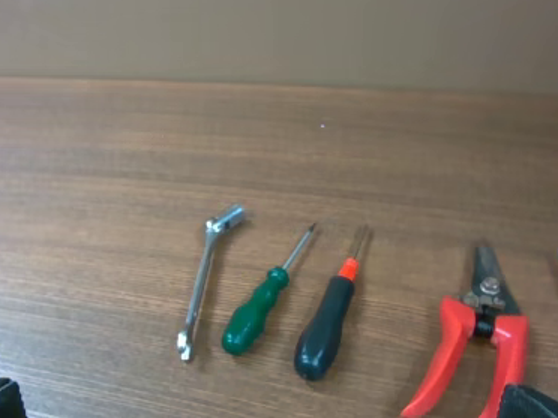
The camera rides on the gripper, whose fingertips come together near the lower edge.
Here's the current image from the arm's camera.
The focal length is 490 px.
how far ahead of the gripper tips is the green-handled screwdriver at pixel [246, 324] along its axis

~17.1cm

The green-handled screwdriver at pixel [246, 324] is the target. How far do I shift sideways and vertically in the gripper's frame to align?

1.0cm to the left; 10.4cm down

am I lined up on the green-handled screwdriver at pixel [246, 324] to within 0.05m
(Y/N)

N

